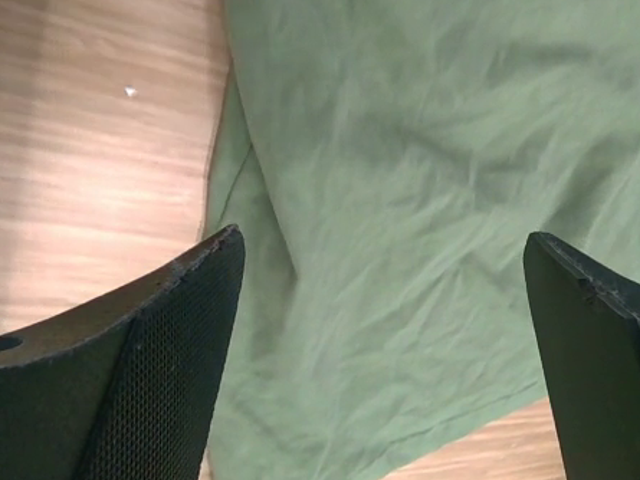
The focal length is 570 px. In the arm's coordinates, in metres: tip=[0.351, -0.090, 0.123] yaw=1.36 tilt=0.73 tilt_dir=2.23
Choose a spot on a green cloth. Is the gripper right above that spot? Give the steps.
Green cloth: pixel (506, 29)
Going straight down, the gripper lands at: (260, 135)
Error right in the image ≈ 0.128 m
Error up in the image ≈ 0.038 m
Image right, in the arm's axes = (cos(yaw), sin(yaw)) = (cos(1.36), sin(1.36)) = (0.209, 0.978)
Image up, in the arm's axes = (-sin(yaw), cos(yaw)) = (-0.978, 0.209)
Move = error right * image right + error up * image up = 0.128 * (0.209, 0.978) + 0.038 * (-0.978, 0.209) = (-0.010, 0.133) m
Target = tip + move = (0.351, -0.090) + (-0.010, 0.133) = (0.341, 0.043) m
Distance to move = sqrt((-0.010)^2 + 0.133^2) = 0.133 m
Lined up (within 0.02 m)? 0.133 >= 0.02, so no
